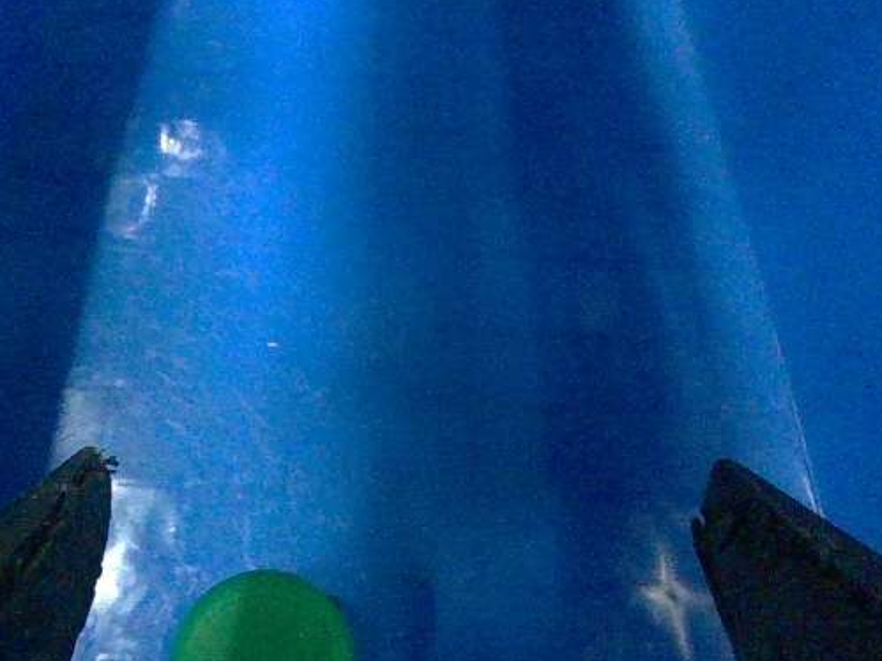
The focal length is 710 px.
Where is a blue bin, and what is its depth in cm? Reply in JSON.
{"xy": [432, 230], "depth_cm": 29.7}
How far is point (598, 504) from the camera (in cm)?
24.8
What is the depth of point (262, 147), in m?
0.311
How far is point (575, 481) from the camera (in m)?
0.251
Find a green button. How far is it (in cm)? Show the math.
Position in the image: (264, 647)
Endpoints: (172, 646), (354, 646)
Apparent size = 354 - 172 = 182 px
Real size ≈ 3.6 cm
Distance = focal length × real size / apparent size = 710 × 3.6 / 182 = 14.0 cm
